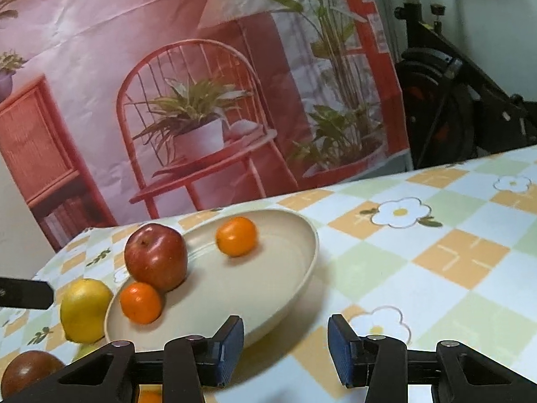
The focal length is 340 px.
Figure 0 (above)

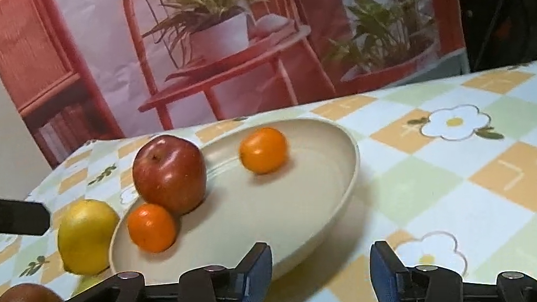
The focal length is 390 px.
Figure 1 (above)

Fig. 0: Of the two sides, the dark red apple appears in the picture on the left.
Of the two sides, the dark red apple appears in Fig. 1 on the left.
